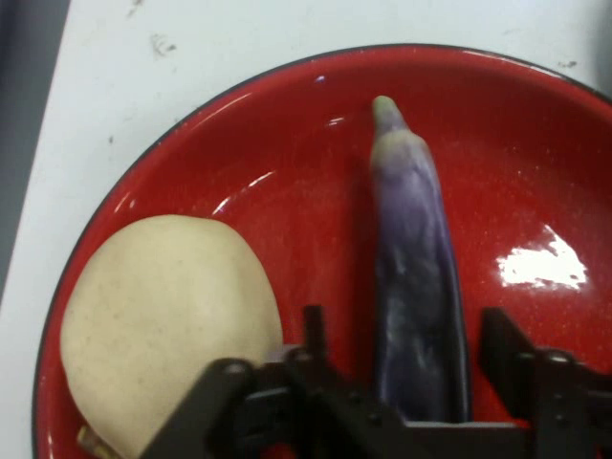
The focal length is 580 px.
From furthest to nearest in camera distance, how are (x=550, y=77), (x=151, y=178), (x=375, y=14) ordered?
(x=375, y=14) > (x=151, y=178) > (x=550, y=77)

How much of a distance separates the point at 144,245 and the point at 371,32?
15.0 centimetres

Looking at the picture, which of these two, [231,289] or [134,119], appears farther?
[134,119]

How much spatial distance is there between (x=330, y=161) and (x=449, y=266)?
77mm

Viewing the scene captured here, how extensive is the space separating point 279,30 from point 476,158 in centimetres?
11.9

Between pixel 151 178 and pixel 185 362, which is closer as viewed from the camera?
pixel 185 362

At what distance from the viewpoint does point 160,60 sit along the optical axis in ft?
0.964

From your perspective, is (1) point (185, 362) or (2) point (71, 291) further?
(2) point (71, 291)

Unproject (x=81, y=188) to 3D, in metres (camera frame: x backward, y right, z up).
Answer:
(-0.277, -0.107, 0.019)

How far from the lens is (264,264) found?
0.798 ft

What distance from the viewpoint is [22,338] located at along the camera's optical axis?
256 millimetres

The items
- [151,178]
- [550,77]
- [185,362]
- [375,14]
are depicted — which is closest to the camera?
[185,362]

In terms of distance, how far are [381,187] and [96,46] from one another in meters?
0.183

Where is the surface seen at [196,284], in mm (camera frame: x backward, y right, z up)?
(-192, -37, -19)

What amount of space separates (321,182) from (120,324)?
0.103 metres

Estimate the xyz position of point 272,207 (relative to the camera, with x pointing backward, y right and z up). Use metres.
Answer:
(-0.251, -0.015, 0.009)

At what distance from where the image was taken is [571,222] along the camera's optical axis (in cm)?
22.1

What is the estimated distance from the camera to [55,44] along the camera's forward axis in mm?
315

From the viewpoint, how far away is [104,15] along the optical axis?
0.311 meters

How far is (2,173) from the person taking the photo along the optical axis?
293 millimetres

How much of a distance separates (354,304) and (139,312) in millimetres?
84

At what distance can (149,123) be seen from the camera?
0.282m

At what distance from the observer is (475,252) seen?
0.227m
